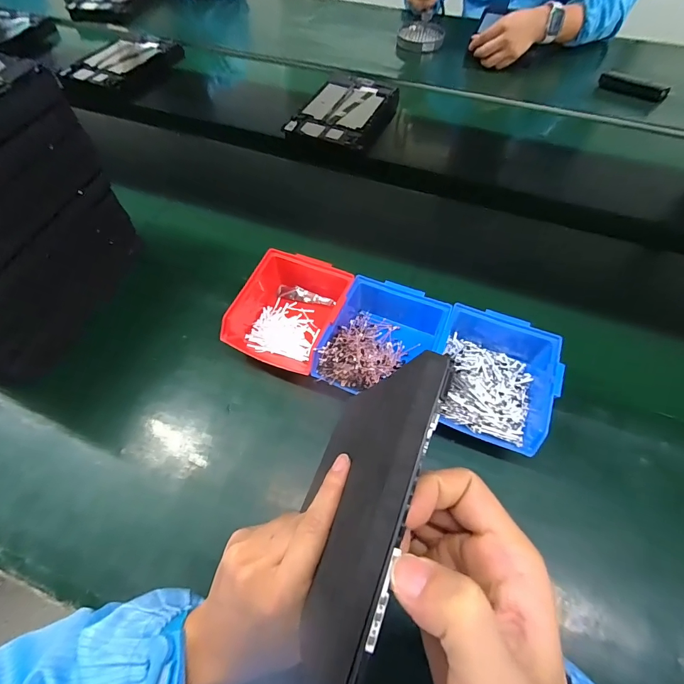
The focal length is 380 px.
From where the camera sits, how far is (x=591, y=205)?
111.9cm

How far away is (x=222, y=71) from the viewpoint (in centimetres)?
126.3

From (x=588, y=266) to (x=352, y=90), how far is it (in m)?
0.872

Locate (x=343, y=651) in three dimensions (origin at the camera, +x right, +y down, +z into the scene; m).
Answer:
(0.001, 0.122, 0.148)

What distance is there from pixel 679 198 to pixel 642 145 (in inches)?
6.96

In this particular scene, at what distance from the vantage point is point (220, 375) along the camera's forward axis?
0.463 meters

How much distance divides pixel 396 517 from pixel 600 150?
1312 mm

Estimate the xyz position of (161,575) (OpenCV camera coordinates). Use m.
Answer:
(-0.169, 0.219, 0.354)

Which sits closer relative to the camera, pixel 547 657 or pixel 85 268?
pixel 547 657

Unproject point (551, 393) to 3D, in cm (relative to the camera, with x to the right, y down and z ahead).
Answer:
(21.3, 5.2, 38.3)

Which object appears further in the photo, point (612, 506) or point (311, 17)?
point (311, 17)

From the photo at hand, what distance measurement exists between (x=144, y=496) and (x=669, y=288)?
1.242m

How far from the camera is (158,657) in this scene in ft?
0.818

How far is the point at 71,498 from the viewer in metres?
0.393

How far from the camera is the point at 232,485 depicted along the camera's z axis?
40.0cm

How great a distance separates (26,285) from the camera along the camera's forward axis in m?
0.401

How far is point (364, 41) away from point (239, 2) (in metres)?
0.424

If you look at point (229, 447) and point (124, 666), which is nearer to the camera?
point (124, 666)

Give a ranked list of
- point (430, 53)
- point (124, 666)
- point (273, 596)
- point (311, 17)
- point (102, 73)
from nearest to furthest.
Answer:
point (273, 596), point (124, 666), point (102, 73), point (430, 53), point (311, 17)

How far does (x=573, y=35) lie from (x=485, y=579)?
3.832ft

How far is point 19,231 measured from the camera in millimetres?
378

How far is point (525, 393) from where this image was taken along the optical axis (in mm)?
424

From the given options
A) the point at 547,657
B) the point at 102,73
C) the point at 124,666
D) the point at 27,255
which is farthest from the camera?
the point at 102,73
